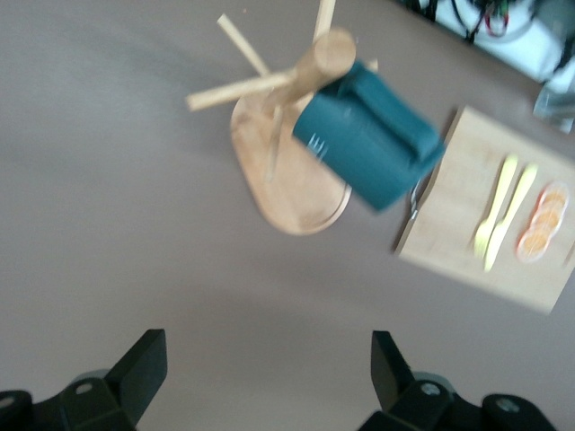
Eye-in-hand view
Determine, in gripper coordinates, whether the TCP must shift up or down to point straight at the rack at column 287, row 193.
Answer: up
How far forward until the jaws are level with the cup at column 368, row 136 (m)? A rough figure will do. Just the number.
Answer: 0.08
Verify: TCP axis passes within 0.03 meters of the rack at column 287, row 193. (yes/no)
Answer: No.
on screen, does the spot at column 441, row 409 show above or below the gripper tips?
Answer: Below.
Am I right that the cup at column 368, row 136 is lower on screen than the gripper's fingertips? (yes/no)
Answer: No.
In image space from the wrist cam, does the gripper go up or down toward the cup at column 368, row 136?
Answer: up
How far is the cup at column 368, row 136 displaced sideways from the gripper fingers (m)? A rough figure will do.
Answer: 0.06 right
